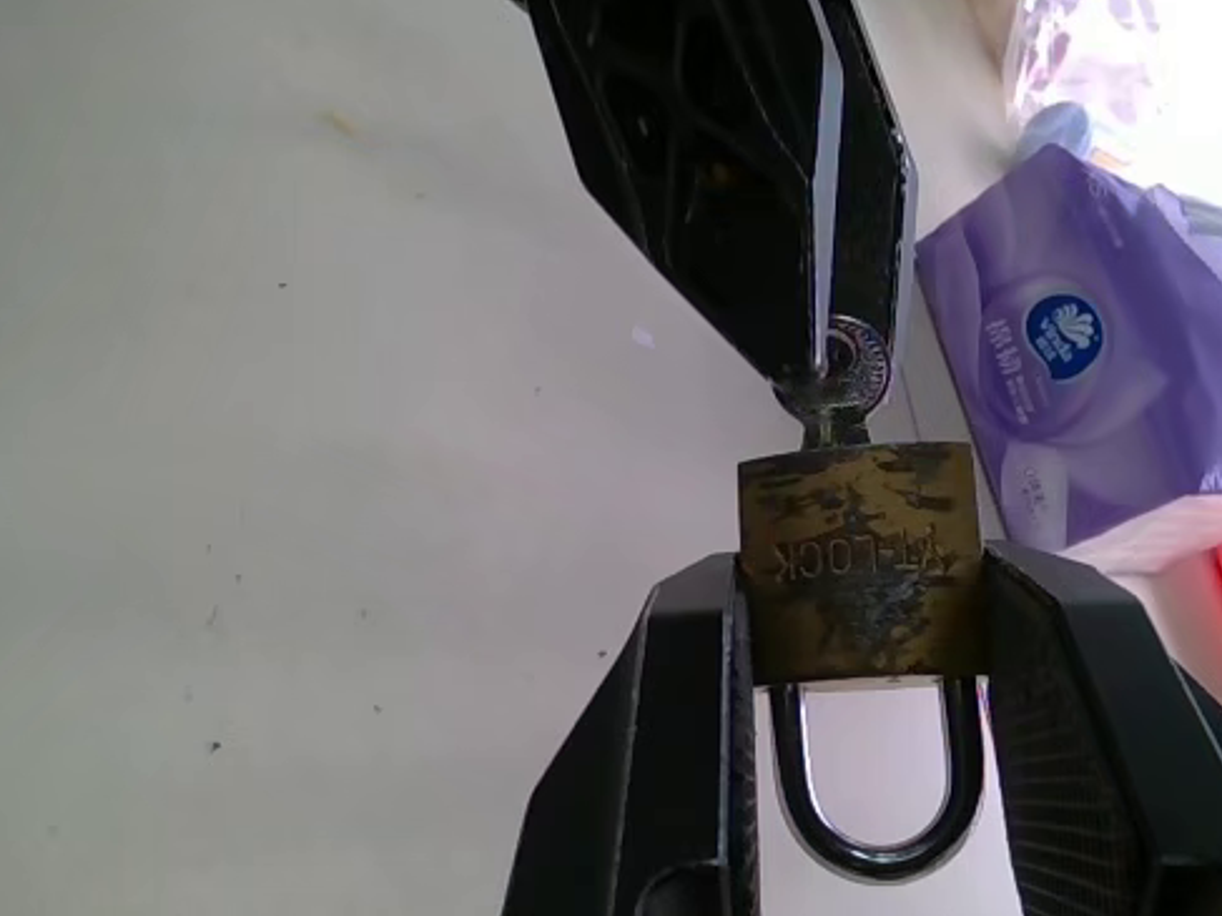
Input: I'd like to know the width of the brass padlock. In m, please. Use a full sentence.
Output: From the image, the width of the brass padlock is estimated at 0.023 m.
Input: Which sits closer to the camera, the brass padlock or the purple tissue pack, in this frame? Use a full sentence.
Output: Between the brass padlock and the purple tissue pack, the one that comes first in depth is the brass padlock.
